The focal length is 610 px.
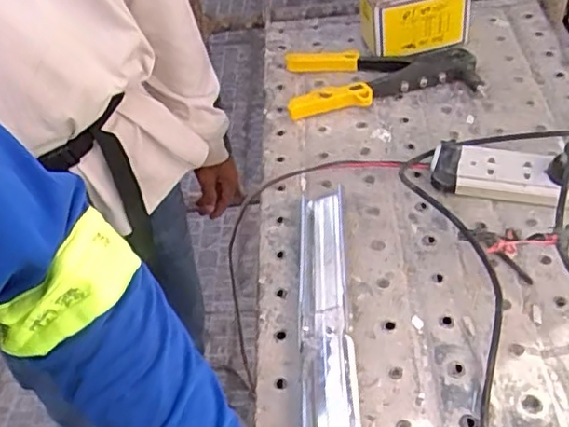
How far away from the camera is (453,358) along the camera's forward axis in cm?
53.5

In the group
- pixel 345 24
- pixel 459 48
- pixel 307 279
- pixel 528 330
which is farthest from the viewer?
pixel 345 24

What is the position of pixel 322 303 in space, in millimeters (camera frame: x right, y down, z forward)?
(37, 87, 589)

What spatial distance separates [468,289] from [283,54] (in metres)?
0.476

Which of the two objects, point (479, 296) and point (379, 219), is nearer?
point (479, 296)

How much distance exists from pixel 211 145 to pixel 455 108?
357mm

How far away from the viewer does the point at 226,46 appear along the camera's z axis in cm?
260.3

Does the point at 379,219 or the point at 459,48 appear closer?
the point at 379,219

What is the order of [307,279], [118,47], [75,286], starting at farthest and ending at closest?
[118,47], [307,279], [75,286]

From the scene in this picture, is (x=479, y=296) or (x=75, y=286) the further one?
(x=479, y=296)

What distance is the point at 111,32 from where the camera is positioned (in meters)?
0.710

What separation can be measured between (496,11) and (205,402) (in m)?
0.764

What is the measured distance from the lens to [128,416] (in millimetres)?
374

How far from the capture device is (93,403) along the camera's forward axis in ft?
1.230

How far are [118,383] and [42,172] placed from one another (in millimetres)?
131

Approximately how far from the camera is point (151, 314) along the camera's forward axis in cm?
39.1

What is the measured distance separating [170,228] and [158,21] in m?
0.322

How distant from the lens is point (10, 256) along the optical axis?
31.9cm

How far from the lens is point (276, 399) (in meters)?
0.536

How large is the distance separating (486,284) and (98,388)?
0.372 metres

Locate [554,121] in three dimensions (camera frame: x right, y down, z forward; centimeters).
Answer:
(32.9, -11.2, 74.0)

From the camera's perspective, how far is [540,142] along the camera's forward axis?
71.4cm

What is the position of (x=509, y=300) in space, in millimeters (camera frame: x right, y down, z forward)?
(211, 81, 565)
